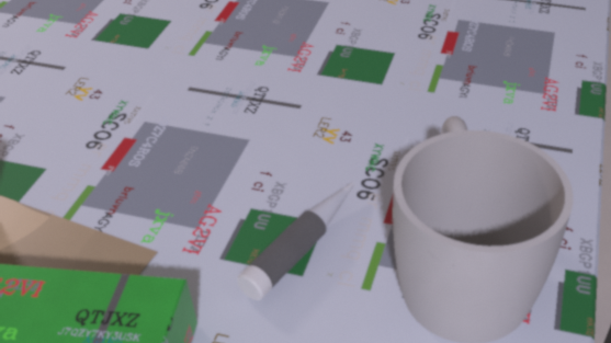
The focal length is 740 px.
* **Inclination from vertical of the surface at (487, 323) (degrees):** 8 deg
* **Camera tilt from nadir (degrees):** 48 deg
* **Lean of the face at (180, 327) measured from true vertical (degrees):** 0 deg
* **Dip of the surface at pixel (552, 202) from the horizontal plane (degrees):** 88 deg
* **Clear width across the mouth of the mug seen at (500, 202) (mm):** 70 mm
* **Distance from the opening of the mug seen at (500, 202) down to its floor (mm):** 70 mm
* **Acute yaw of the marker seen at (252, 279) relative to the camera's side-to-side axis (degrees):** 53 deg
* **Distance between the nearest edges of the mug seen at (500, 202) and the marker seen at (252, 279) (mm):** 45 mm
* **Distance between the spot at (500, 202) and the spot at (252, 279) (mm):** 128 mm
